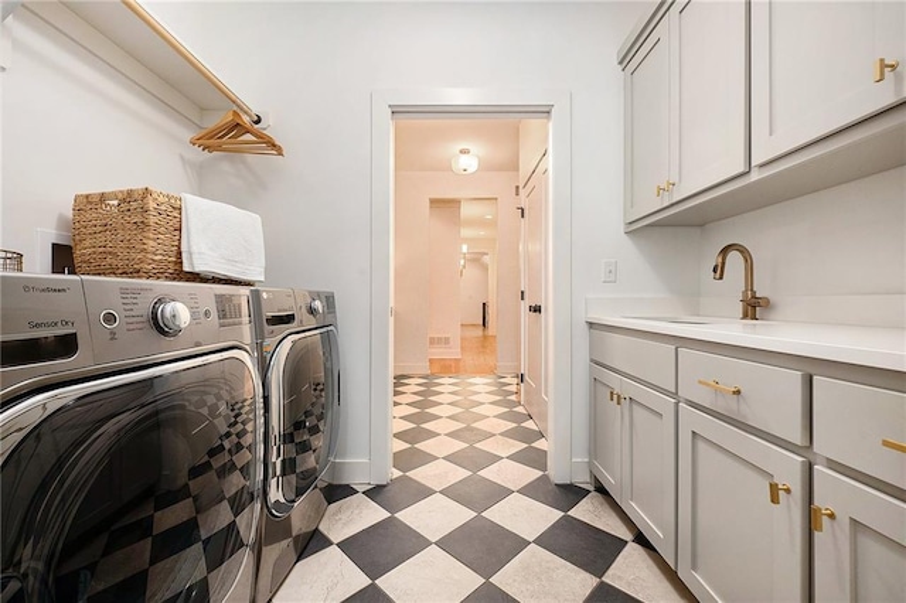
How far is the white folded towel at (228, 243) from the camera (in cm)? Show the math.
Edges: (222, 202), (222, 279)
Real size ~ 27.0 cm
Size in the image = 279 - 202 = 77 px
Focal length ~ 360 px
Distance = focal length * real size / size in the image = 360 * 27.0 / 77 = 126.2 cm
